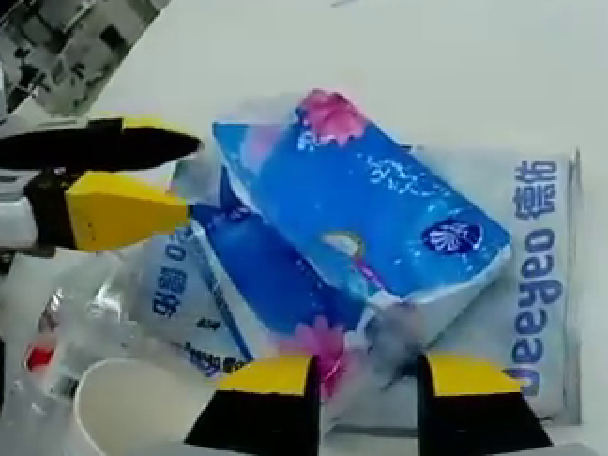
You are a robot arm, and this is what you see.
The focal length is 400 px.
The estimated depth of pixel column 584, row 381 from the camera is 10.2 centimeters.
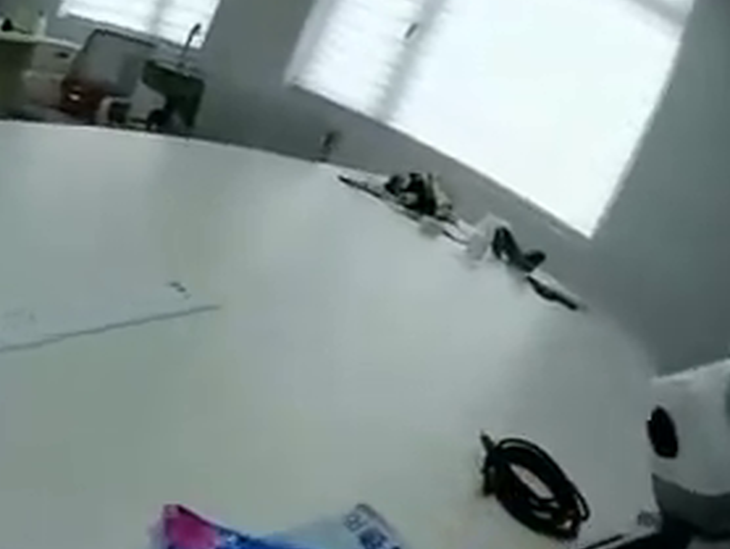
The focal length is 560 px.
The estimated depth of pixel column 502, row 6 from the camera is 237.7 centimeters.
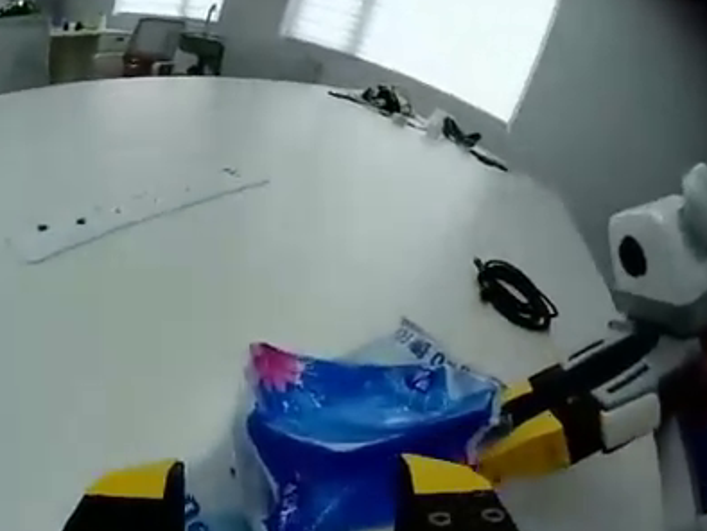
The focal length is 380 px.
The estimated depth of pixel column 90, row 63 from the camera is 207.1 centimeters.
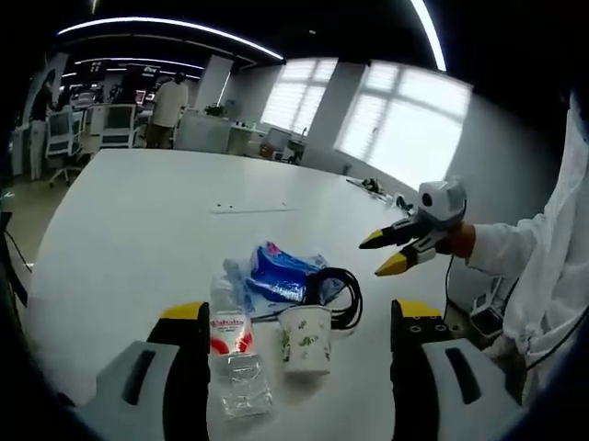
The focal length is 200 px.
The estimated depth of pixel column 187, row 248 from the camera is 31.1 centimeters.
